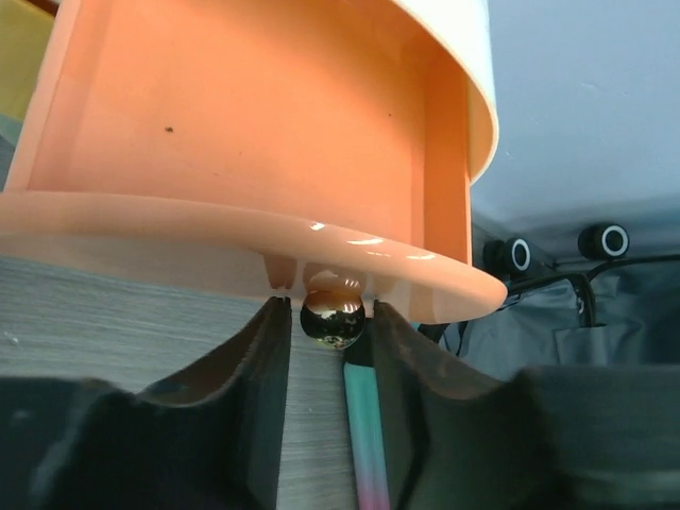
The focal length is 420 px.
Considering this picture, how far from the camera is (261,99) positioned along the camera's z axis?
173 millimetres

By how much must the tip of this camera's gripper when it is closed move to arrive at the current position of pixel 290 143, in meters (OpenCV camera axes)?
(-0.019, -0.068, 0.032)

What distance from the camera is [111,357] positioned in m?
0.29

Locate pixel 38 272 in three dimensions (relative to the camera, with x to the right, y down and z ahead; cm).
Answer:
(-19.4, 1.0, 26.5)

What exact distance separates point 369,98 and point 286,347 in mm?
144

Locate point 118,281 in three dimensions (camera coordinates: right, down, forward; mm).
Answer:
(-159, 17, 295)

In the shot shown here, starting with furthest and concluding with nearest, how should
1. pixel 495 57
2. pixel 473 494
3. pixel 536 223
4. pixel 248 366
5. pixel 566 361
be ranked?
pixel 536 223
pixel 566 361
pixel 495 57
pixel 248 366
pixel 473 494

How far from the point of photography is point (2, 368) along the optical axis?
248mm

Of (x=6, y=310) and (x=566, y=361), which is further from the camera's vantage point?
(x=566, y=361)

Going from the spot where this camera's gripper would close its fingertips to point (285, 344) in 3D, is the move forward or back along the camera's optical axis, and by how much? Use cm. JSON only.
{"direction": "back", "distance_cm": 2.2}

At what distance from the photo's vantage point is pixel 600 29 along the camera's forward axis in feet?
1.05

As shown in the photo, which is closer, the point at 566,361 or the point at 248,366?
the point at 248,366

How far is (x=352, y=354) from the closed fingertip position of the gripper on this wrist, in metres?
0.27

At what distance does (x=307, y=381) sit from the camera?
396mm

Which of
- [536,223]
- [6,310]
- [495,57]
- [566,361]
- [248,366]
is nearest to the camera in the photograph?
[248,366]

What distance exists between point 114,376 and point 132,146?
211mm

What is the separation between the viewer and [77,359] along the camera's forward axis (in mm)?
274

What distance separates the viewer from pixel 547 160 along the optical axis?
0.51 meters

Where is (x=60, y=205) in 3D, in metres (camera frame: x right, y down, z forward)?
(-0.059, -0.011, 0.087)

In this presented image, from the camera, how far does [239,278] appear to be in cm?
12.6

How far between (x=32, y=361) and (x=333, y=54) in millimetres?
257

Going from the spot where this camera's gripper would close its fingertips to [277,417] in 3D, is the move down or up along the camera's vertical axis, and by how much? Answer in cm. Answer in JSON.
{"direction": "down", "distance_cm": 2.6}

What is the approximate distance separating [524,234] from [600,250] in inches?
5.27

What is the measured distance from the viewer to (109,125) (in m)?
0.13

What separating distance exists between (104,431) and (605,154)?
56.7 centimetres
